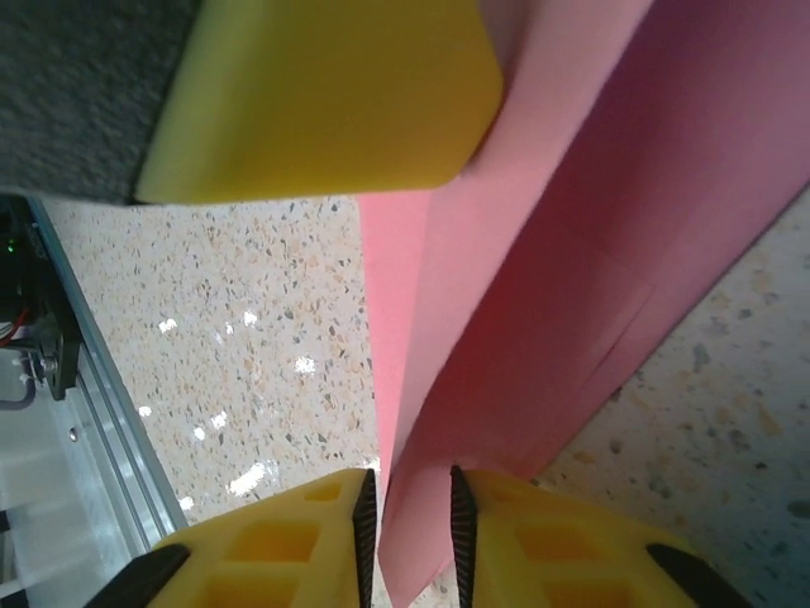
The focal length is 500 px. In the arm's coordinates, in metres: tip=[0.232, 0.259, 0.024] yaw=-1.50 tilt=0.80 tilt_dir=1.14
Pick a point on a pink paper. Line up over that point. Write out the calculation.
Pink paper: pixel (496, 361)
Spot straight below the gripper: (444, 477)
Gap right in the image ≈ 0.010 m
Gap up in the image ≈ 0.025 m
Image right, in the arm's axes = (cos(yaw), sin(yaw)) = (cos(-1.50), sin(-1.50)) = (0.071, -0.997)
Image up, in the arm's axes = (-sin(yaw), cos(yaw)) = (0.997, 0.071)
Move = gap right * image right + gap up * image up = 0.010 * (0.071, -0.997) + 0.025 * (0.997, 0.071) = (0.026, -0.008) m
New position = tip + move = (0.232, 0.259) + (0.026, -0.008) = (0.258, 0.251) m
Distance to move = sqrt(0.026^2 + (-0.008)^2) = 0.027 m
Lined up before moving (within 0.02 m)? 0.027 >= 0.02, so no
